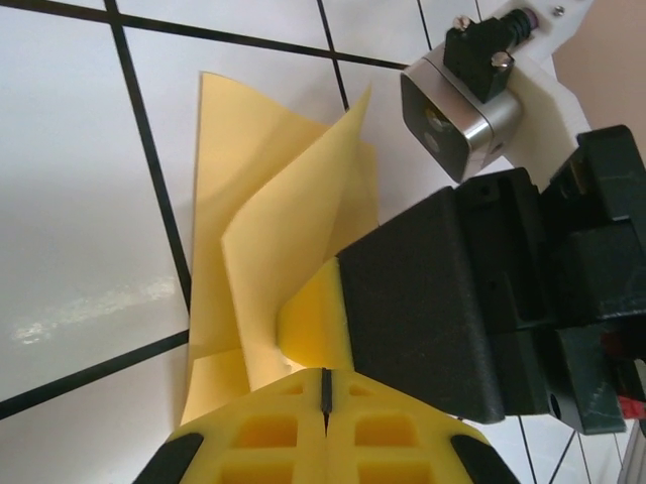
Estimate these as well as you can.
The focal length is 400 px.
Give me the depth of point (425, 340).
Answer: 96 mm
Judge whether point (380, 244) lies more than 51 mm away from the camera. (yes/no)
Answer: yes
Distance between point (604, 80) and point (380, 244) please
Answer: 536 mm
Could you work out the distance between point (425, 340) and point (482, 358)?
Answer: 13 mm
